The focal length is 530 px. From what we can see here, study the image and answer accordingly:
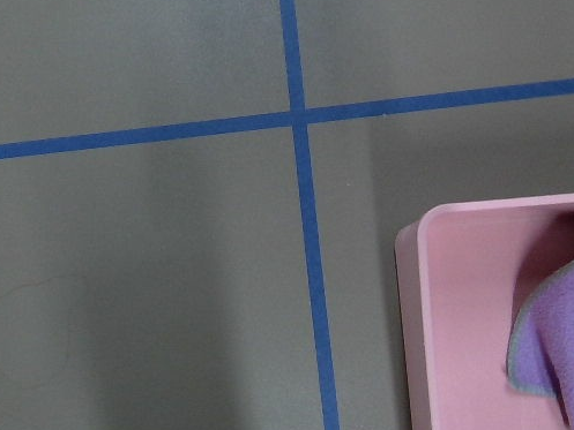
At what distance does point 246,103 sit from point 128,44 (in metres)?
0.090

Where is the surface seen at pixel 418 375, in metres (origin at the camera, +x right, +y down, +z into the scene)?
(0.073, 0.089, 0.298)

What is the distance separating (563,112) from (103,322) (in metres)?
0.334

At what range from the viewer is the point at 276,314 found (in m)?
0.353

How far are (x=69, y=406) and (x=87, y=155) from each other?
0.558ft

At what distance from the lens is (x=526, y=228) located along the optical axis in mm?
352

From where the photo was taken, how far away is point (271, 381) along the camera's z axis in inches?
13.86

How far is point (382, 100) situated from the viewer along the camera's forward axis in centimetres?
35.8

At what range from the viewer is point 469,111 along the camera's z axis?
1.173 feet

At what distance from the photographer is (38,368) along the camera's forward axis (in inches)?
13.87

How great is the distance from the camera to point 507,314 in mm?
351

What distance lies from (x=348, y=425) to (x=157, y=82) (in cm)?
26.2

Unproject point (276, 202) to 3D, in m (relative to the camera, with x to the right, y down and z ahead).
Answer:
(-0.007, -0.008, 0.356)

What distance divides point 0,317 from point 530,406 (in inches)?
13.98

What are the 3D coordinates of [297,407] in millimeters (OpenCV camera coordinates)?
(7, 127, 351)

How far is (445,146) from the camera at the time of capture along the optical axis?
1.171ft

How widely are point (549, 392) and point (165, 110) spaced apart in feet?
1.005

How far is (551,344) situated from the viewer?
31.8 centimetres
